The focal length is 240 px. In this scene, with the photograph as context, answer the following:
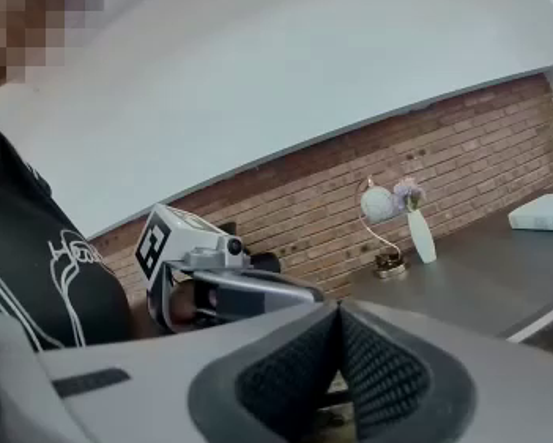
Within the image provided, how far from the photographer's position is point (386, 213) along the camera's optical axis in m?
0.836

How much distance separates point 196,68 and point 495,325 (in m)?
1.678

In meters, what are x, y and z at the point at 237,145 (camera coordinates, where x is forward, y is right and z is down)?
(1.168, -0.206, -0.371)

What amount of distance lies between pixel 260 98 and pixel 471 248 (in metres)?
1.184

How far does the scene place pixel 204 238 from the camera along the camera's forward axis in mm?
246

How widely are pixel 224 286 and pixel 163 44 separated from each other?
177.0cm

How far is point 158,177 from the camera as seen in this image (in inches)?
51.80

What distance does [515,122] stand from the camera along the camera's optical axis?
830 mm

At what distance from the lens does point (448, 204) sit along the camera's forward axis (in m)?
1.004

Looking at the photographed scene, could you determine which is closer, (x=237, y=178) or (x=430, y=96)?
(x=430, y=96)

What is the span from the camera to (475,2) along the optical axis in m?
0.697

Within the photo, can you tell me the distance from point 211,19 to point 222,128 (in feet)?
2.518

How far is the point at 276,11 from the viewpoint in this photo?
107.1cm

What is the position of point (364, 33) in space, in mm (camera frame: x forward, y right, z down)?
(939, 414, -975)

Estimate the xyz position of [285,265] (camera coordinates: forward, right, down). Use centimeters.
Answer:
(127.4, 4.6, 23.4)

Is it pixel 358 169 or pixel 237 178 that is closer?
pixel 358 169

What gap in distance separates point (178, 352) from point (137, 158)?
157.4 centimetres

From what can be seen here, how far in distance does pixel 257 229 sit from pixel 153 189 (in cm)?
63.1

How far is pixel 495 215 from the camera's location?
881 millimetres

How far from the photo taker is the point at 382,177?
110.1 centimetres

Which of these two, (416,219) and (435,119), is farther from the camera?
(435,119)
